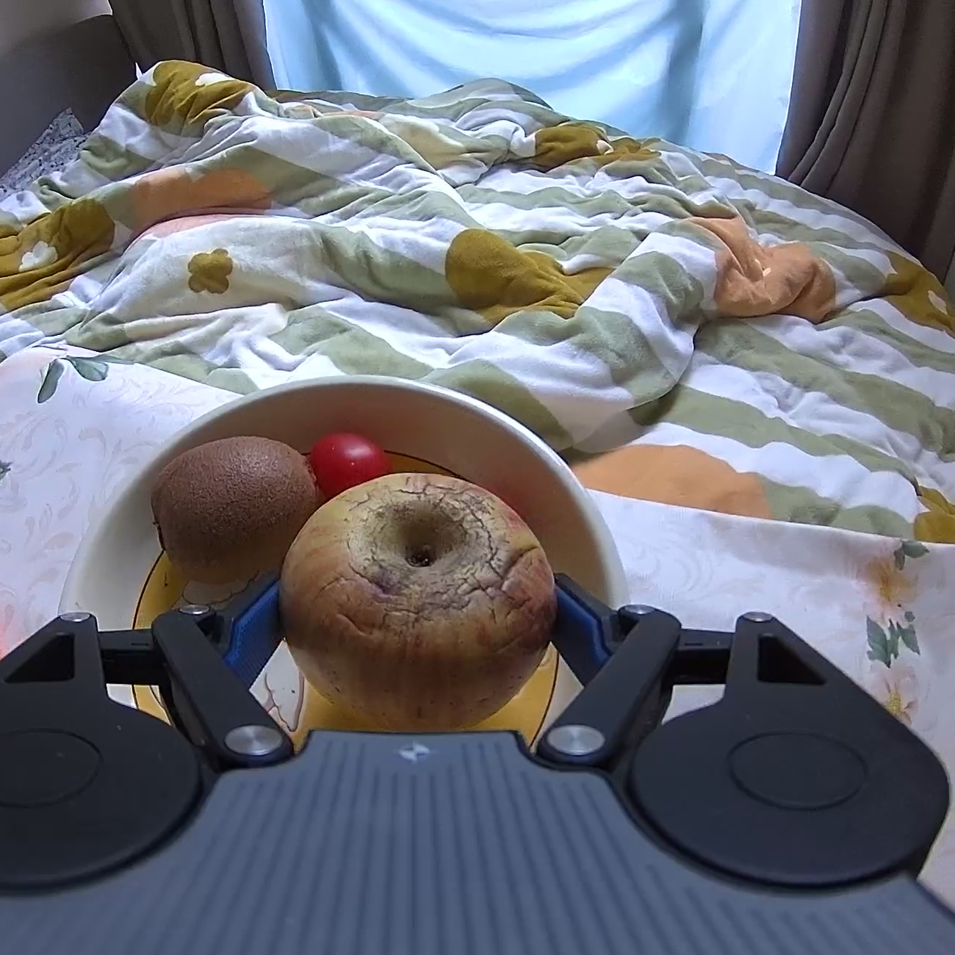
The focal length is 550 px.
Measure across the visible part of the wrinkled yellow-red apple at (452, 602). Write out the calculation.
Real span ~ 6.0 cm
Endpoints: (279, 602), (555, 602)
Span in pixels = 555 - 279 = 276 px
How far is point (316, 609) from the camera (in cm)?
10.8
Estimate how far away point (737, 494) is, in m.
0.363
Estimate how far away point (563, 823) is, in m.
0.043
